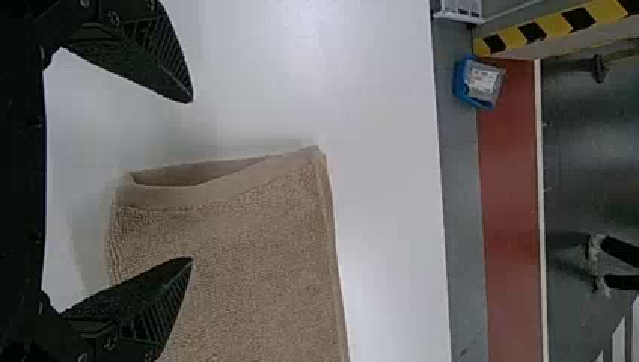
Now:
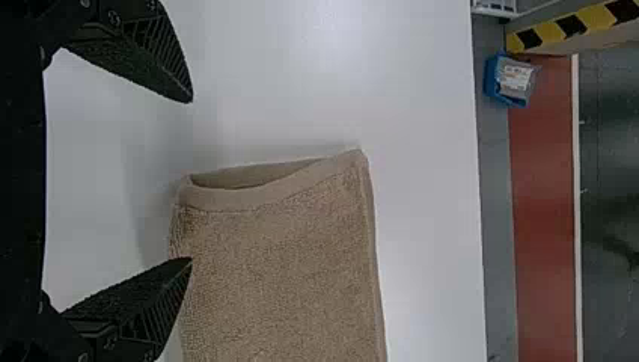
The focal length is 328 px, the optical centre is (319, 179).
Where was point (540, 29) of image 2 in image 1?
[504, 34]
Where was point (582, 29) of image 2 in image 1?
[542, 35]
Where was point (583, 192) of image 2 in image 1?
[547, 193]
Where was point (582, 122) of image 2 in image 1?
[544, 125]
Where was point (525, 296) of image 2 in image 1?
[494, 292]
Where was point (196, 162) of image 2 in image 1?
[136, 160]
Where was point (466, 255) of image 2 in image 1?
[428, 254]
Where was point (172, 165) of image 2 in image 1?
[108, 163]
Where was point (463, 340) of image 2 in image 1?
[426, 338]
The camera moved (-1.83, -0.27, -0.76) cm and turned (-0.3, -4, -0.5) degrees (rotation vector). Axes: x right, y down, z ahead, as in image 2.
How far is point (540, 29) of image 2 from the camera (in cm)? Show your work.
In image 1: (504, 34)
Lens distortion: small
With the camera's turn undone = (504, 34) rotated by (0.3, 4, 0.5) degrees = (537, 27)
Parallax in x = 537 - 540 = -3 px, too small to triangulate
Depth by eye ~ 167.2 cm
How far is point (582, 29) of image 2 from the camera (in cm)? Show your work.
In image 1: (542, 35)
Lens distortion: small
With the camera's turn undone = (542, 35) rotated by (0.3, 4, 0.5) degrees = (579, 27)
Parallax in x = 579 - 582 = -3 px, too small to triangulate
Depth by eye ~ 154.8 cm
